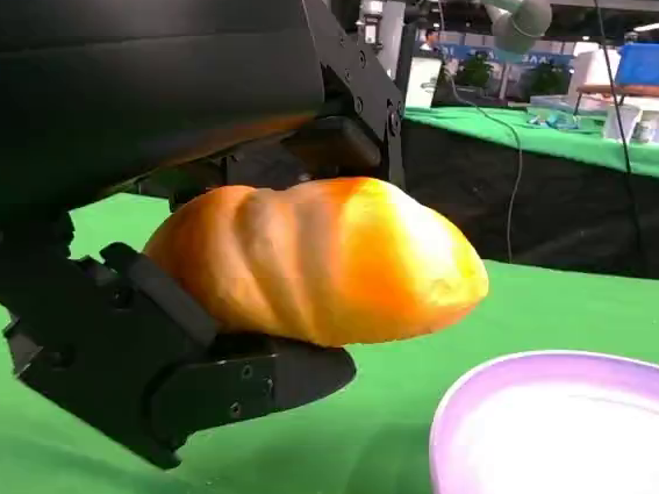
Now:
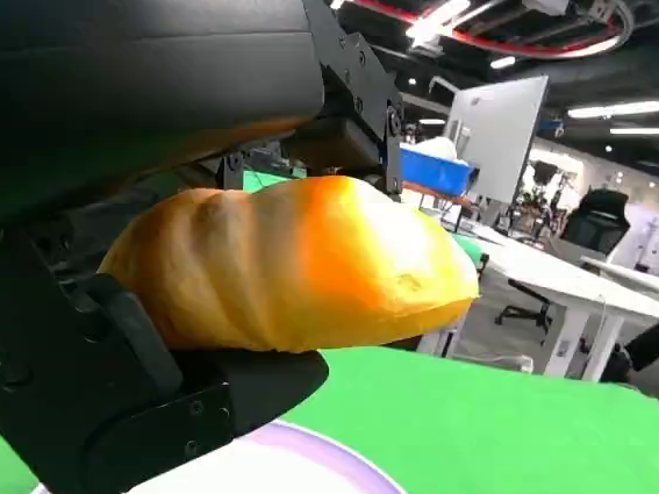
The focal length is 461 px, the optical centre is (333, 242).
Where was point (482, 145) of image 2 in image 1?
out of view
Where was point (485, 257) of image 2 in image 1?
out of view
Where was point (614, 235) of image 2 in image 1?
out of view
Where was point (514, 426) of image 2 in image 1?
out of view
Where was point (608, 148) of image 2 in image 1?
out of view
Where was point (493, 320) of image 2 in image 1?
out of view
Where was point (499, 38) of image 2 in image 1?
out of view
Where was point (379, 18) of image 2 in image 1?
out of view
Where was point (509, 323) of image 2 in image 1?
out of view
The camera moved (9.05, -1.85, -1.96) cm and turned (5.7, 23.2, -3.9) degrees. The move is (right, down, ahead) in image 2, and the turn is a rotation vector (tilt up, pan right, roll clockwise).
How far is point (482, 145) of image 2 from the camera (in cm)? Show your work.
Match in image 1: out of view, so can't triangulate
Depth ≈ 143.5 cm
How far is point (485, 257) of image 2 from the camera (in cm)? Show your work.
Match in image 1: out of view, so can't triangulate
Depth ≈ 100.0 cm
